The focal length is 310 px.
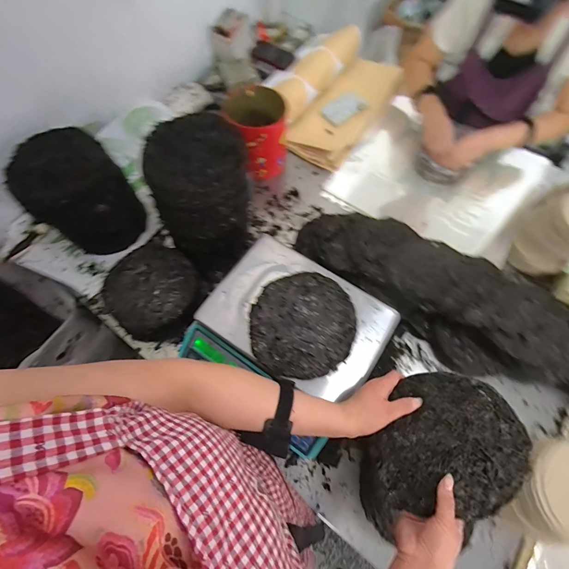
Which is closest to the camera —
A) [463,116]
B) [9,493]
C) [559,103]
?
[9,493]

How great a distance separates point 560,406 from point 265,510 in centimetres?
76.7

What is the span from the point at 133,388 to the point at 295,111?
890mm

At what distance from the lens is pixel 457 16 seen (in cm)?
81.2

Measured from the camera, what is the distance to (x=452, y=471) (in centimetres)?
41.2

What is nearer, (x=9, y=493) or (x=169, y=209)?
(x=9, y=493)

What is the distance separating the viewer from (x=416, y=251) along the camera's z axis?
2.444ft

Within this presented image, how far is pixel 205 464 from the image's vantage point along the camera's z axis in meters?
0.244

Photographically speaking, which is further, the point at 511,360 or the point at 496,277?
the point at 496,277

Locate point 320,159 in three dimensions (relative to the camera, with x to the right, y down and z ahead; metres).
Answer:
(0.110, -0.384, 0.943)

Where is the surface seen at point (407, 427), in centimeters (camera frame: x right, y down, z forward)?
(17.1, 20.0, 42.7)

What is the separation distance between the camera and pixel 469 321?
2.220ft

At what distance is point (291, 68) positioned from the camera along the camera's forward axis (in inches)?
38.93

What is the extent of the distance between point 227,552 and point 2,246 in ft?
3.615

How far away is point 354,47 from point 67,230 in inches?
41.20

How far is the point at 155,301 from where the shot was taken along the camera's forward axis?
69.0 cm

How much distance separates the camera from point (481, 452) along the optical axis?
0.415 m

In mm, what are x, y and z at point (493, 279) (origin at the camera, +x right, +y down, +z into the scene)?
(496, -13, 727)

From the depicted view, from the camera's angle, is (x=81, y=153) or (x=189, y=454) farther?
(x=81, y=153)

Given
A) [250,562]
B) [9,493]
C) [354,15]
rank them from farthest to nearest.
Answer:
[354,15] → [250,562] → [9,493]

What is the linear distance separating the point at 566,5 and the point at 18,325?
1.541 m

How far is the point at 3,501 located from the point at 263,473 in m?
0.331

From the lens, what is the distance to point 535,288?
2.532 feet
